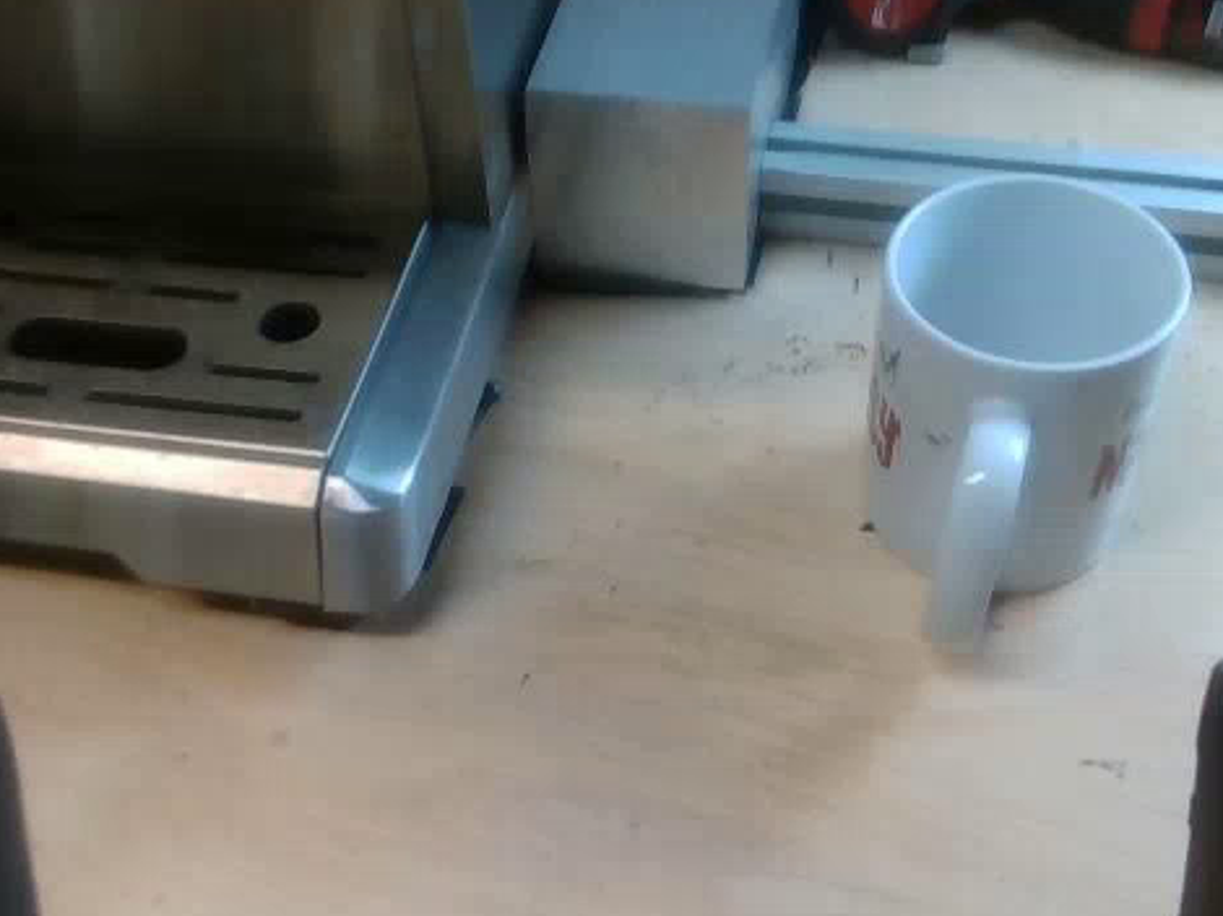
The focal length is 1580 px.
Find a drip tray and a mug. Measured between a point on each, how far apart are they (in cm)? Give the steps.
Drip tray: pixel (71, 386), depth ≈ 47.7 cm
Mug: pixel (1036, 295), depth ≈ 49.1 cm
Gap across the image ≈ 29.4 cm
Depth gap = 49.1 - 47.7 = 1.4 cm
Total distance = √(gap across the image² + depth gap²) = √(29.4² + 1.4²) = 29.4 cm
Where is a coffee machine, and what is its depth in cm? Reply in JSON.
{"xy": [136, 212], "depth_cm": 53.3}
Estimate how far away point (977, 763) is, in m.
0.443
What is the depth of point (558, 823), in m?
0.437
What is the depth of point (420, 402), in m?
0.472
